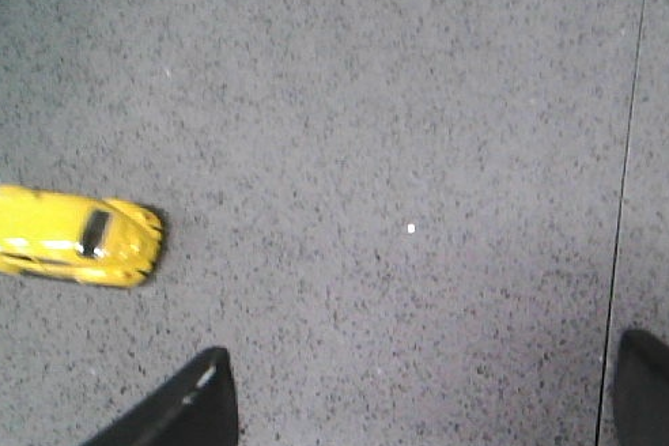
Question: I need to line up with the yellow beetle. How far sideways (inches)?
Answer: 7.6 left

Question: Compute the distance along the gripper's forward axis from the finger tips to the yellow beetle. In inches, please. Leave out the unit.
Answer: 8.4

